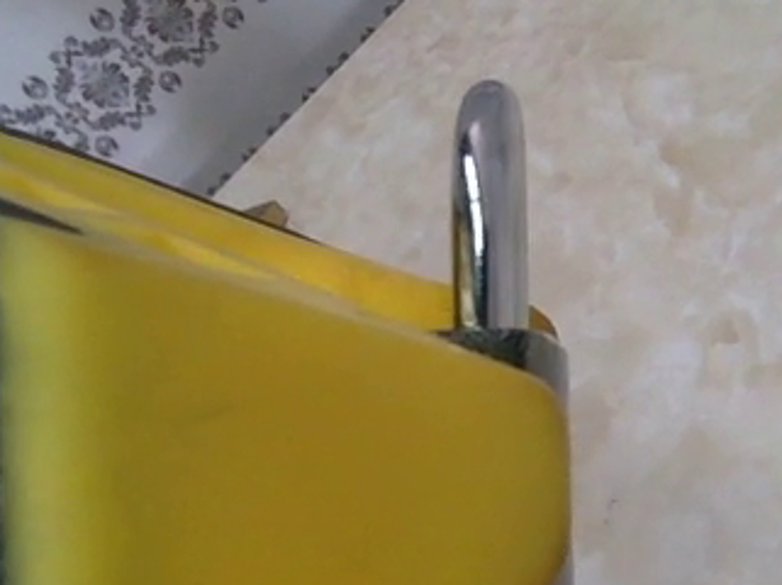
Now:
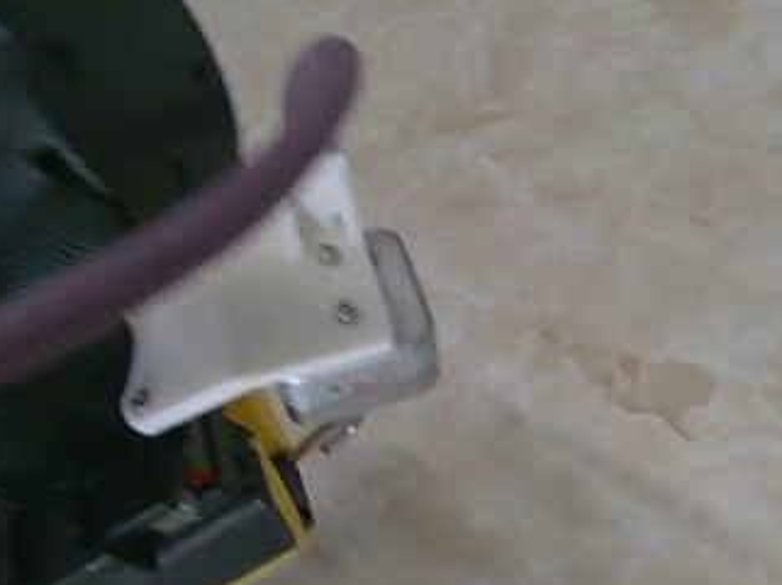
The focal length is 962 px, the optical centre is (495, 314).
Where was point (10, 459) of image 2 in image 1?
moved
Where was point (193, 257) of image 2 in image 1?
moved
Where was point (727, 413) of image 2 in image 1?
out of view
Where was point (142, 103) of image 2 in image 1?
moved
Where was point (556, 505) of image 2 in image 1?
out of view
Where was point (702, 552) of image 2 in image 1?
out of view
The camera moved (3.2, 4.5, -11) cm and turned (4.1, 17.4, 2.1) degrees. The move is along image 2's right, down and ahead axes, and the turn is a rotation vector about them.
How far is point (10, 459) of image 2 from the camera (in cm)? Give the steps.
Same point in image 1: it moved, so can't triangulate
Depth ≈ 22.1 cm
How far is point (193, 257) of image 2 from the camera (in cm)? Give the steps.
Same point in image 1: it moved, so can't triangulate
Depth ≈ 13.8 cm
